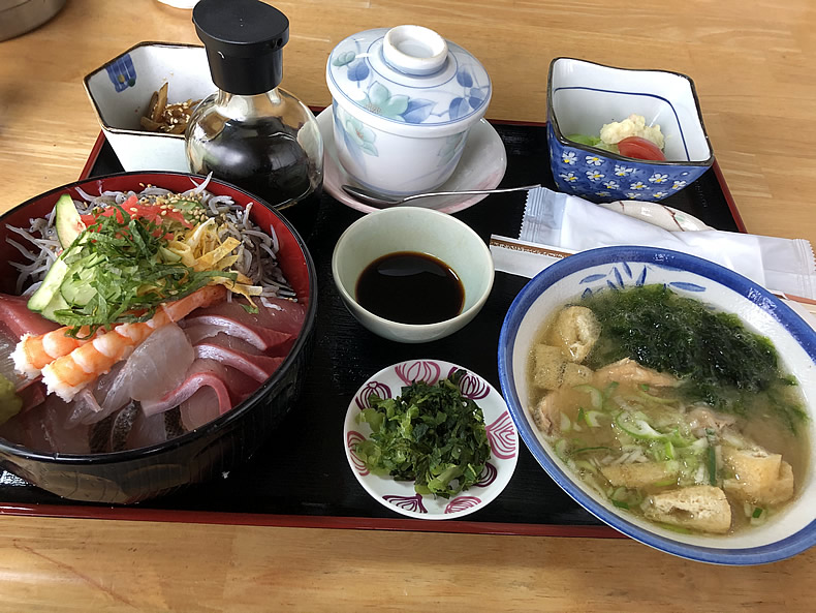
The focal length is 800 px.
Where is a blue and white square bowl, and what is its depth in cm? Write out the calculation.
Location: (618, 101)
Endpoints: (547, 105), (713, 159)
Size in the image = sqrt((713 - 547)**2 + (159 - 105)**2) = 175 px
Actual size ~ 11.2 cm
Distance from the camera = focal length * actual size / size in the image = 800 * 11.2 / 175 = 51.2 cm
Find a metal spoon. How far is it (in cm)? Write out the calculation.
Location: (407, 198)
Endpoints: (343, 190), (539, 186)
Size in the image = sqrt((539 - 343)**2 + (190 - 186)**2) = 196 px
Actual size ~ 12.0 cm
Distance from the camera = focal length * actual size / size in the image = 800 * 12.0 / 196 = 49.0 cm
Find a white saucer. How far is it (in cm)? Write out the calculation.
Location: (466, 175)
Endpoints: (323, 169), (505, 169)
Size in the image = 505 - 323 = 182 px
Actual size ~ 11.6 cm
Distance from the camera = focal length * actual size / size in the image = 800 * 11.6 / 182 = 51.0 cm
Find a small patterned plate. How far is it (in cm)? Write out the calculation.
Location: (403, 488)
Endpoints: (349, 405), (510, 476)
Size in the image = sqrt((510 - 349)**2 + (476 - 405)**2) = 176 px
Actual size ~ 8.5 cm
Distance from the camera = focal length * actual size / size in the image = 800 * 8.5 / 176 = 38.6 cm
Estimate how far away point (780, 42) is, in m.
0.696
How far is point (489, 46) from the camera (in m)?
0.643
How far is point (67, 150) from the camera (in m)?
0.514
